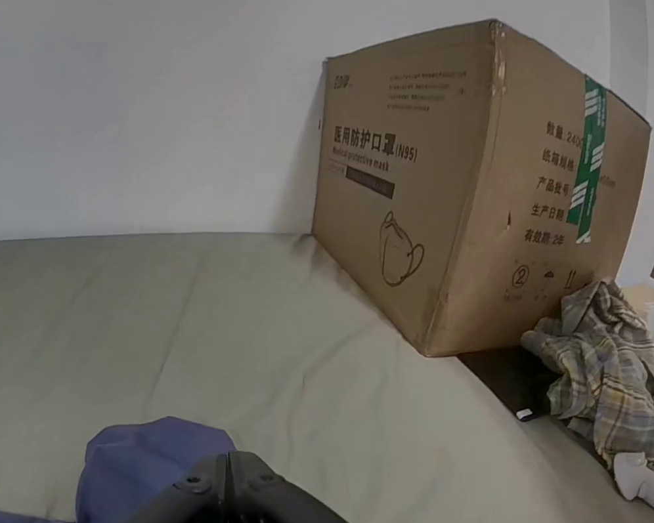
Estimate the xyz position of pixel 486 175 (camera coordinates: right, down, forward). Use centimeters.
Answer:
(21.7, -11.5, 47.7)

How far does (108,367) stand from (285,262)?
48.4cm

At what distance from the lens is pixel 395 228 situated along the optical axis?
66.9 centimetres

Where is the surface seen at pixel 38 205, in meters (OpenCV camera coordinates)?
(-0.733, -0.166, 0.761)

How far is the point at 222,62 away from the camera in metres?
0.821

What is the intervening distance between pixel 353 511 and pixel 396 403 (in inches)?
6.86

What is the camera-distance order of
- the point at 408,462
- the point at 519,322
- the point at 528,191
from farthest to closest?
the point at 519,322
the point at 528,191
the point at 408,462

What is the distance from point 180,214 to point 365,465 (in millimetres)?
792

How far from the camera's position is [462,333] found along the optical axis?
57.5cm

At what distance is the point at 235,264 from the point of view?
772mm

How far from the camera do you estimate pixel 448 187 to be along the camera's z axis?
53.4 centimetres

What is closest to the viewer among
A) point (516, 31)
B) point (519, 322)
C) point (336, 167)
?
point (516, 31)

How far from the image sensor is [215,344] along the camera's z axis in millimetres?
490

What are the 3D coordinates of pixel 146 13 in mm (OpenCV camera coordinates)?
(-388, -615, 703)

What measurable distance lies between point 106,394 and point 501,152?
0.582 metres

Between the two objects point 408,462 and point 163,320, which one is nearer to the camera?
point 408,462

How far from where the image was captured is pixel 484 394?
49.3 centimetres

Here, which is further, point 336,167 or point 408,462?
point 336,167

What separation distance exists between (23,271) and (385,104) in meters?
0.797

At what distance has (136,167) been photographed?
835mm

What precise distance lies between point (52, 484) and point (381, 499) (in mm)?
310

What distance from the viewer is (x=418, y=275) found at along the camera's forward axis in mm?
601

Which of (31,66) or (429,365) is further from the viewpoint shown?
(31,66)
